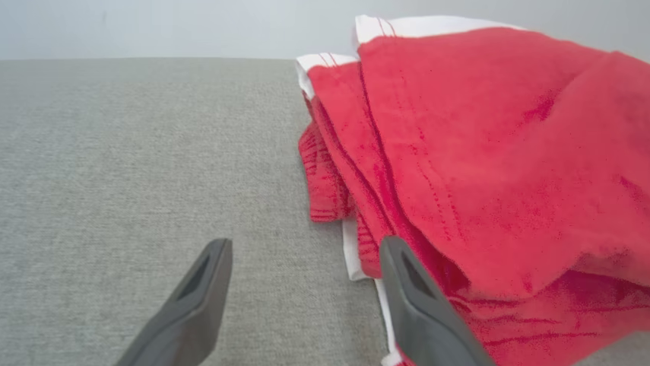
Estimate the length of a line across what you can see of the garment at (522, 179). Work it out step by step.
Actual size ≈ 16.6 cm
Edges: (461, 17), (589, 355)
Size in the image = sqrt((589 - 461)^2 + (355 - 17)^2) = 361 px
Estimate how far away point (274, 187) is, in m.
0.205
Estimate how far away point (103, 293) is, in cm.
15.3
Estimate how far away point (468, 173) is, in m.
0.141
